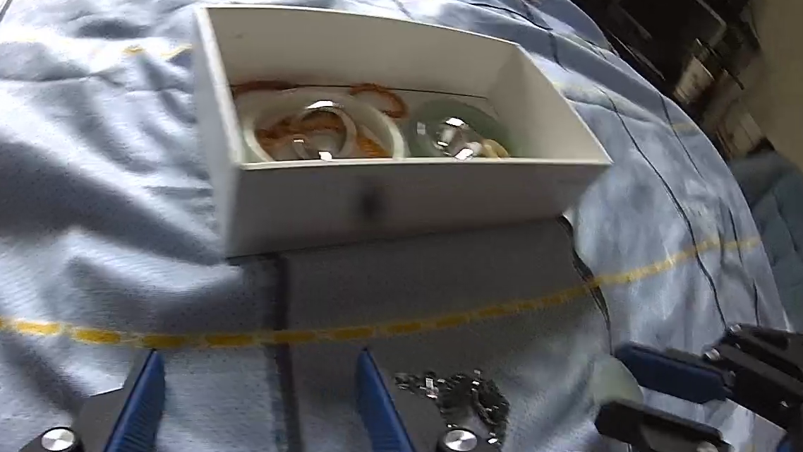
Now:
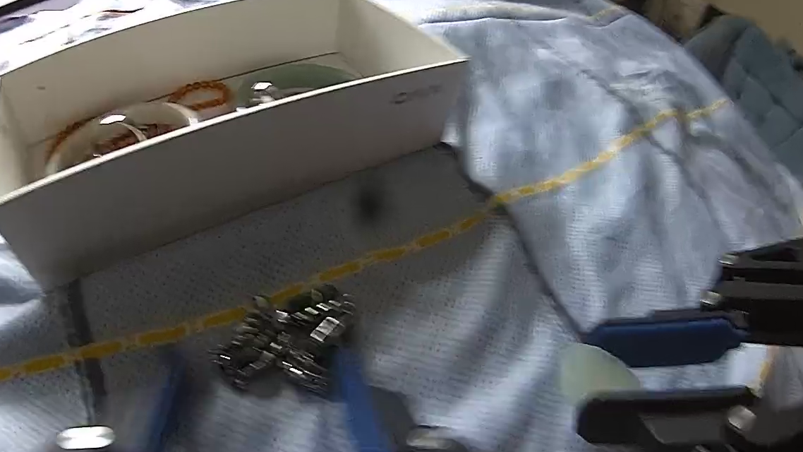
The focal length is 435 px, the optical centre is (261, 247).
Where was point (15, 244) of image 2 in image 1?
[242, 208]
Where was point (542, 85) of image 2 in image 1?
[632, 185]
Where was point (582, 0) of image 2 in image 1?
[667, 107]
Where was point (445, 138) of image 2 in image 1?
[565, 213]
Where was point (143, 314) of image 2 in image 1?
[338, 309]
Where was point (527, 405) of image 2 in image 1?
[590, 450]
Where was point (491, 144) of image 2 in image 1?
[592, 228]
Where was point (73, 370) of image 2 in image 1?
[261, 351]
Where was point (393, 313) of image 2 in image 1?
[522, 356]
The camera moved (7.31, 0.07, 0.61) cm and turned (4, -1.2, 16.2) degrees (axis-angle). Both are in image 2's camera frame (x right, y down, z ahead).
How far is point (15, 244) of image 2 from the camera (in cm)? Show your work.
In image 1: (242, 208)
Lens distortion: too large to triangulate
Depth ≈ 12.2 cm
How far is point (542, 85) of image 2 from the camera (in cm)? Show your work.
In image 1: (632, 185)
Lens distortion: too large to triangulate
Depth ≈ 22.0 cm
